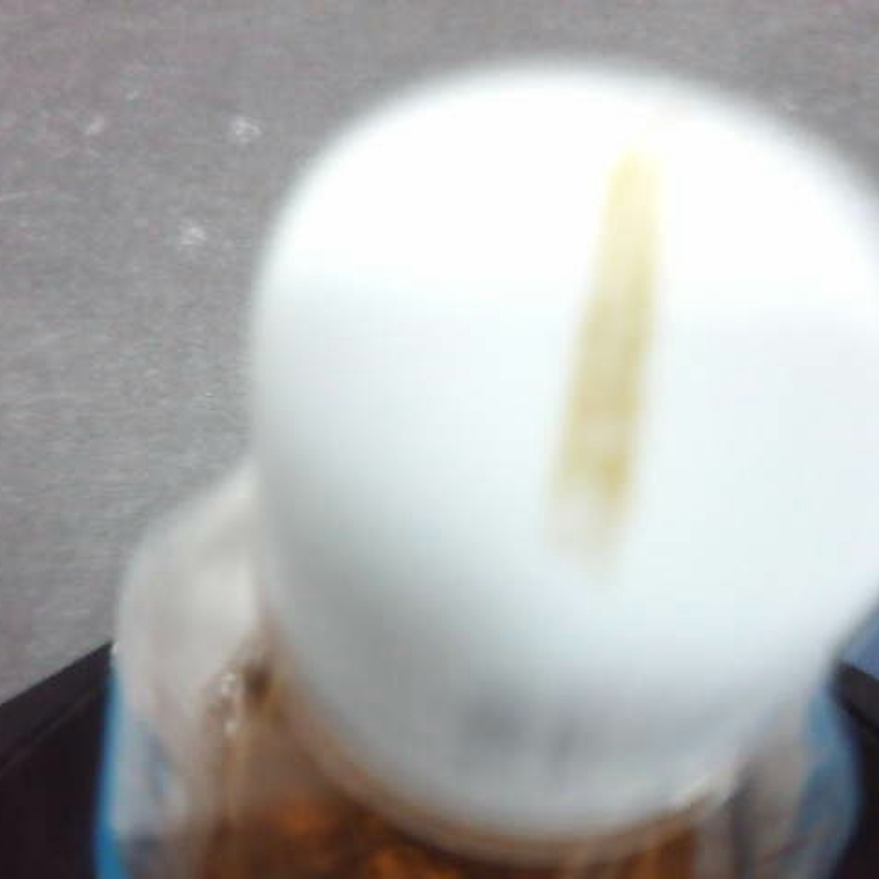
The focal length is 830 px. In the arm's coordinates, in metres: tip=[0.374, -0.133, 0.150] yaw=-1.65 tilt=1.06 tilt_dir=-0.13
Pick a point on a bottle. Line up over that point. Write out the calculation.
Bottle: pixel (601, 356)
Going straight down, the gripper lands at: (433, 796)
Offset right in the picture ≈ 0.040 m
Offset up in the picture ≈ 0.098 m
Picture right, in the arm's axes = (cos(yaw), sin(yaw)) = (cos(-1.65), sin(-1.65)) = (-0.079, -0.997)
Picture up, in the arm's axes = (-sin(yaw), cos(yaw)) = (0.997, -0.079)
Move = offset right × picture right + offset up × picture up = 0.040 × (-0.079, -0.997) + 0.098 × (0.997, -0.079) = (0.095, -0.048) m
New position = tip + move = (0.374, -0.133) + (0.095, -0.048) = (0.469, -0.181) m
Distance to move = √(0.095² + (-0.048)²) = 0.106 m
Lined up already (within 0.02 m)? 0.106 ≥ 0.02, so no
